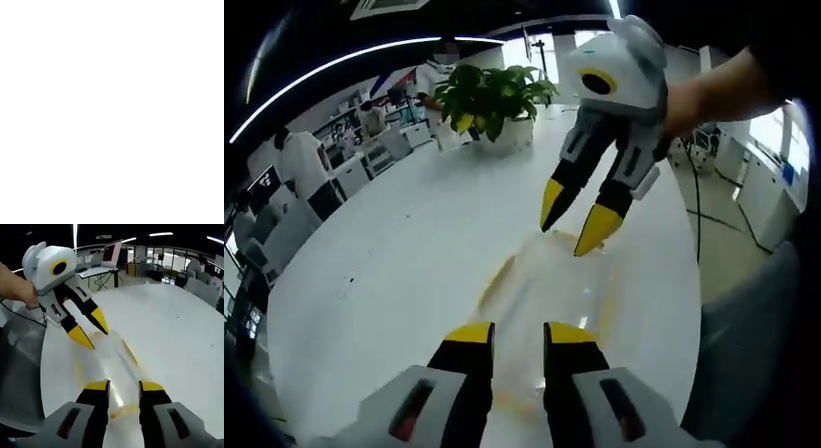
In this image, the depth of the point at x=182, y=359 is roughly 0.23 m.
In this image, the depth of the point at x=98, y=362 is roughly 0.26 m.
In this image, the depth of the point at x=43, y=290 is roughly 0.11 m.
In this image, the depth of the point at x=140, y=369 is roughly 0.23 m.
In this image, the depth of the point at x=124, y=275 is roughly 4.12 m.
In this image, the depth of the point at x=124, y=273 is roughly 4.26 m.
